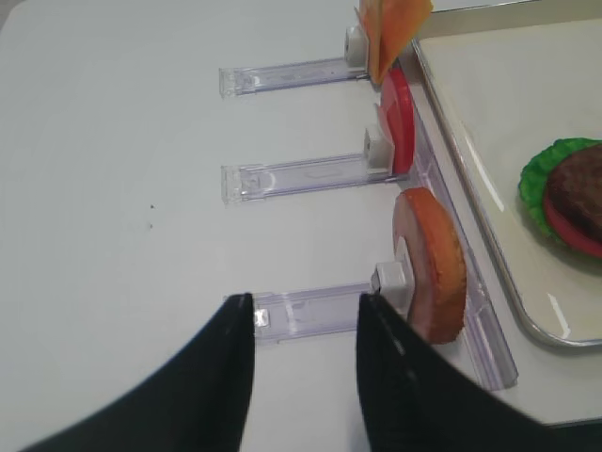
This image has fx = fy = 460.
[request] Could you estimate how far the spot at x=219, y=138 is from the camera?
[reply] 0.442 meters
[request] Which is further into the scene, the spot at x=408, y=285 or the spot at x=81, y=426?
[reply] the spot at x=408, y=285
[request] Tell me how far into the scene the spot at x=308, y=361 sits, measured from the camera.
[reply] 0.312 meters
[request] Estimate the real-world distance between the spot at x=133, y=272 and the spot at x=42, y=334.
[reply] 0.074 meters
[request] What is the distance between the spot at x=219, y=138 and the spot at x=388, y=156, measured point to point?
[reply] 0.165 meters
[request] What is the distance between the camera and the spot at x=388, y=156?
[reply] 0.378 meters
